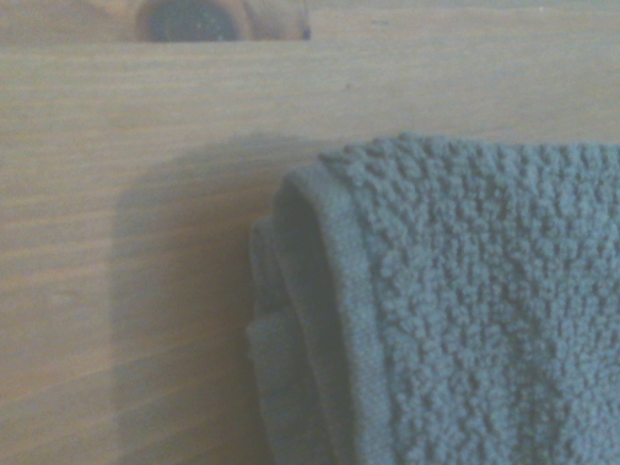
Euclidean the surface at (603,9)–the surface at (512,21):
4.7 centimeters
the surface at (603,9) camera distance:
22.2 centimeters
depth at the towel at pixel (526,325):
13.2 centimeters
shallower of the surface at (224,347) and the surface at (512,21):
the surface at (224,347)
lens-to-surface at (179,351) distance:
12.7 centimeters
